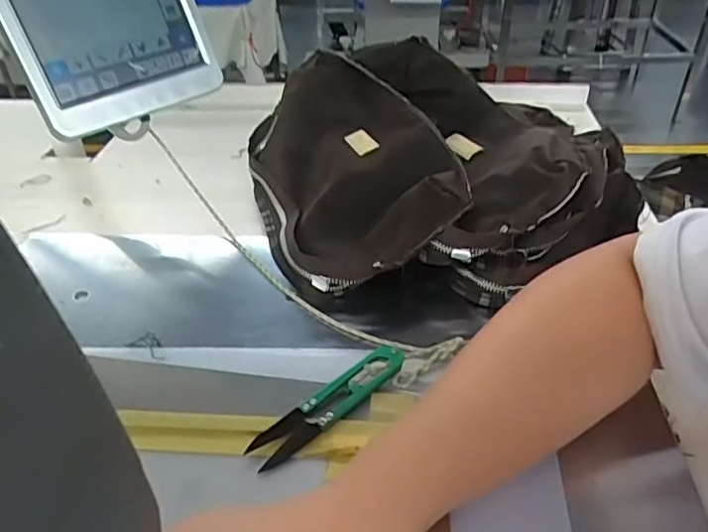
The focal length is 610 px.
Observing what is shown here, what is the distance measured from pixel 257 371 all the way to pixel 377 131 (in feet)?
0.749

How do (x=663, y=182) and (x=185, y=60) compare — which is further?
(x=663, y=182)

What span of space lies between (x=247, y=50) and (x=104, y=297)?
6.355 ft

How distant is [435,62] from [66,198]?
364mm

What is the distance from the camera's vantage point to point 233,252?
0.466 meters

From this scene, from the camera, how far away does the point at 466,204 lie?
0.426 metres

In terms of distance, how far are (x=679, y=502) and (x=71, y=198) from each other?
0.543 meters

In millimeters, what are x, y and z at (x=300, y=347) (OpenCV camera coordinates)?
(-34, 52, 387)

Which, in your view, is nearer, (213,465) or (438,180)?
(213,465)

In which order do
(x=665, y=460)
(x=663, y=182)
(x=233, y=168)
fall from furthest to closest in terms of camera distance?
1. (x=663, y=182)
2. (x=233, y=168)
3. (x=665, y=460)

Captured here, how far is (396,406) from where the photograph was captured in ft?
1.127

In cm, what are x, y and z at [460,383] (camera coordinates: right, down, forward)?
(5.2, 5.7, 29.5)

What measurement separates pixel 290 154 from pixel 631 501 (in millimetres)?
361

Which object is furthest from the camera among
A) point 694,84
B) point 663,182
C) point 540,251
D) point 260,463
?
point 694,84

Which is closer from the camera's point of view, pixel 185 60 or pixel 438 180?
pixel 438 180

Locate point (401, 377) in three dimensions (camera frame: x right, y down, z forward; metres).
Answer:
(0.028, 0.067, 0.362)

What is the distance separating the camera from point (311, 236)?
442mm

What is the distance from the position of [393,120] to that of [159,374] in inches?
10.63

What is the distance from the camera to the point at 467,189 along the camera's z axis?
17.31 inches

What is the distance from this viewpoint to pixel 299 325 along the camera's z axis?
15.84 inches

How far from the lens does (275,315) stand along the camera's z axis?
0.413 m

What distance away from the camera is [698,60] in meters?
2.061

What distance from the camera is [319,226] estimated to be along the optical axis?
44.4cm
